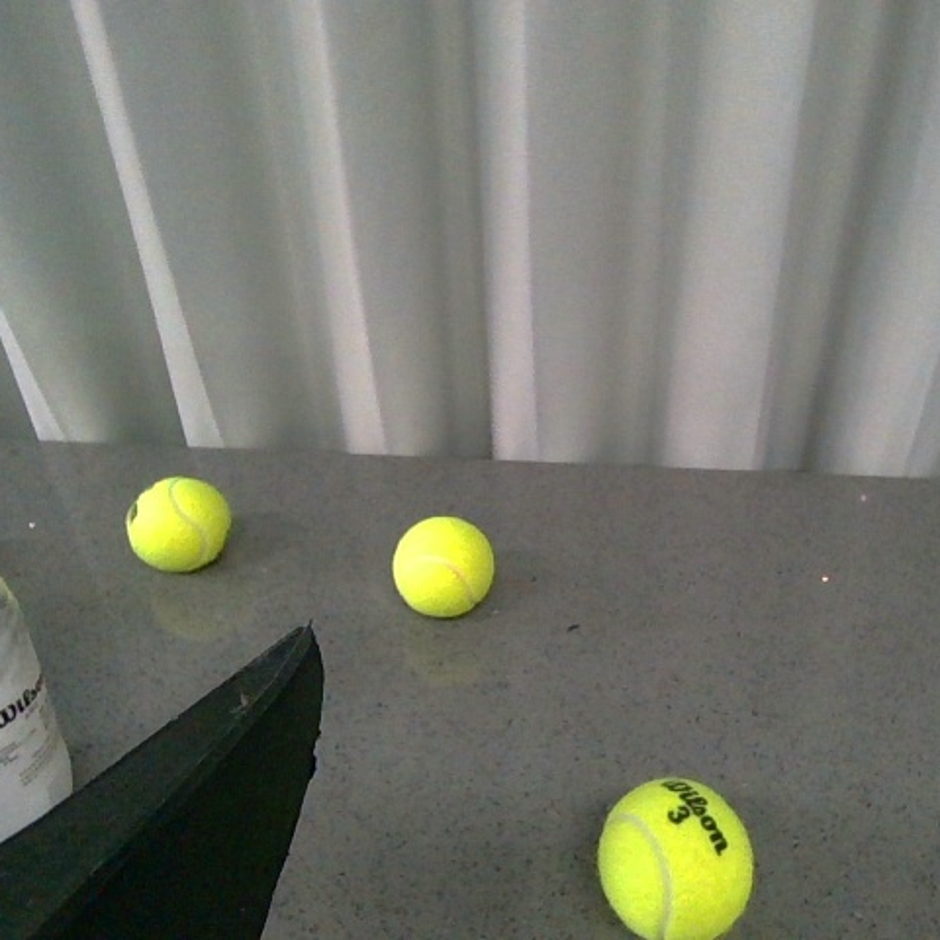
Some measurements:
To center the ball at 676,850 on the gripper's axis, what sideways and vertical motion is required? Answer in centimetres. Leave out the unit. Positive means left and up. [-3.5, -22.2]
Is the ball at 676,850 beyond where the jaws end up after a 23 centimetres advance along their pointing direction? no
